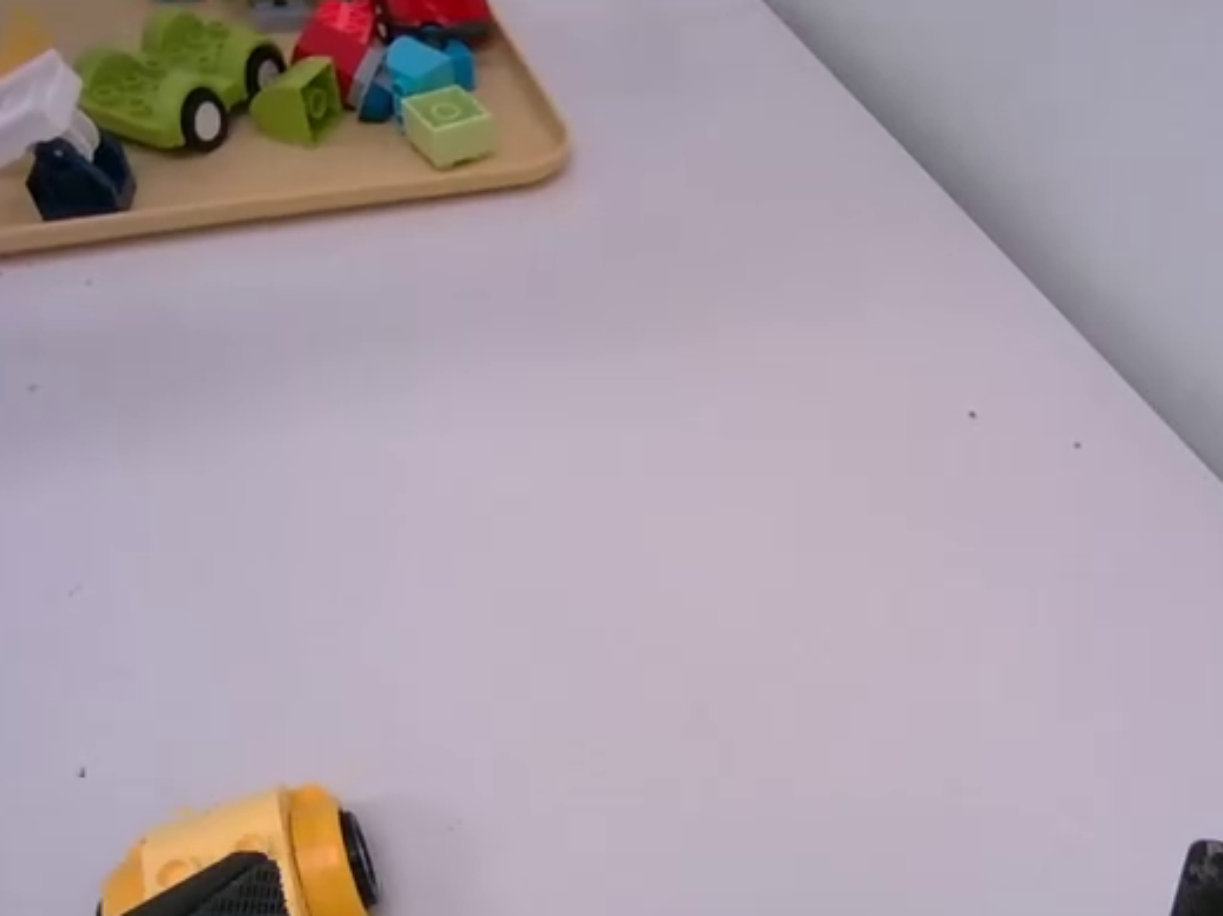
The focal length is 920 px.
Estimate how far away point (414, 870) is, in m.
0.26
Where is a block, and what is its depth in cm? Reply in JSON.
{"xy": [449, 128], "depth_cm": 44.1}
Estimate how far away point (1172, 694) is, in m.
0.33
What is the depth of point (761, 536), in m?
0.35
